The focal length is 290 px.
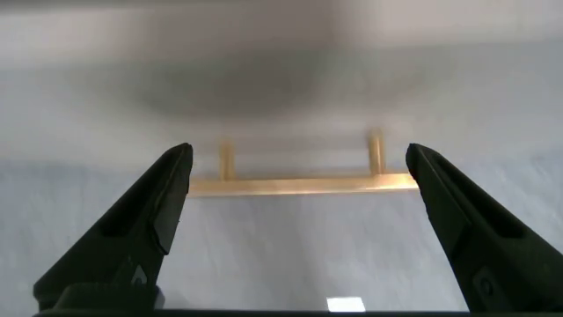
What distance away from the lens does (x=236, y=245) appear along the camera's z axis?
1.314ft

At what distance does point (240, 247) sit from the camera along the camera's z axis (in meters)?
0.399

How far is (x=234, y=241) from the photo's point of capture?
0.402 metres

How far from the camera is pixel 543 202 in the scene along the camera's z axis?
0.565 meters
